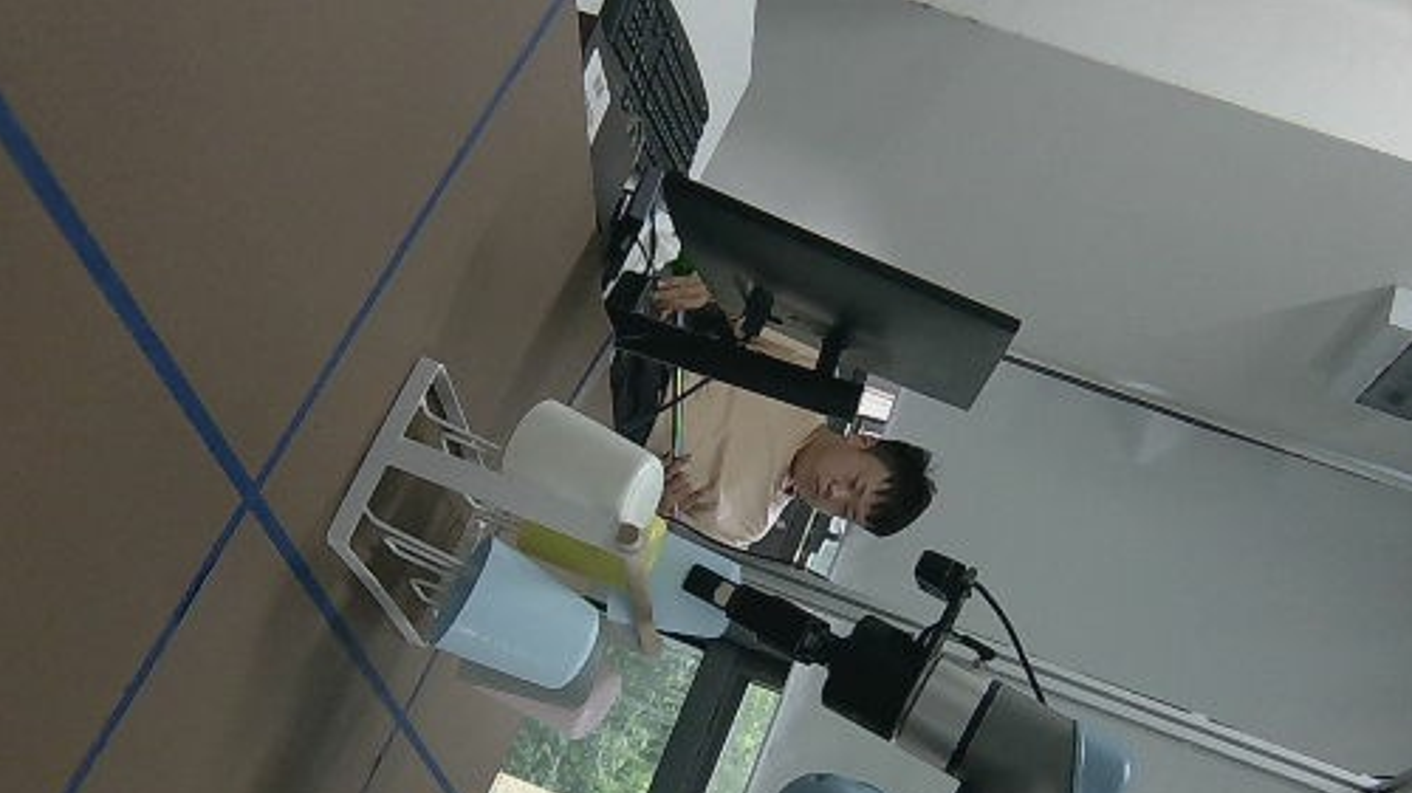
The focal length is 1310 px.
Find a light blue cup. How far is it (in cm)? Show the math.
Location: (509, 616)
Endpoints: (497, 670), (543, 568)
Size in pixels = sqrt((543 - 497)**2 + (670 - 568)**2) = 112 px
True size ~ 6.7 cm
Depth = focal length * true size / size in pixels = 1310 * 6.7 / 112 = 78.4 cm
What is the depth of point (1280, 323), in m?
2.678
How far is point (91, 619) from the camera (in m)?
0.568
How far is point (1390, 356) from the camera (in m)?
2.540
